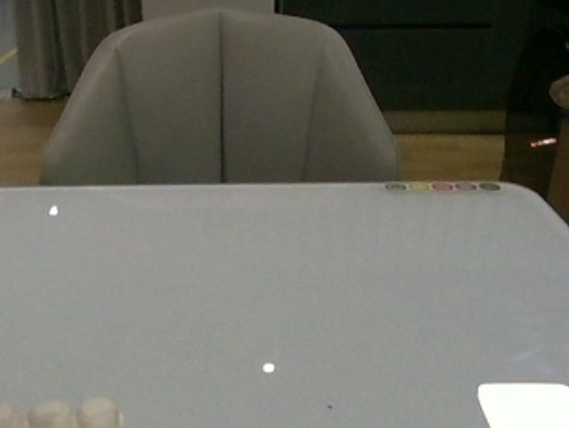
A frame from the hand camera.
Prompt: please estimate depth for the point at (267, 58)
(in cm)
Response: 104.3 cm

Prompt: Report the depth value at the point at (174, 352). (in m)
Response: 0.568 m

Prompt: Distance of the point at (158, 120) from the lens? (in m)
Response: 1.023 m

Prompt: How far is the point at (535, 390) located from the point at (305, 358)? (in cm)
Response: 17.2 cm

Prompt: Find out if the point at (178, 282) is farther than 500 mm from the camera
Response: yes

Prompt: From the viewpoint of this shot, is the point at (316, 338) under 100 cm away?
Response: yes

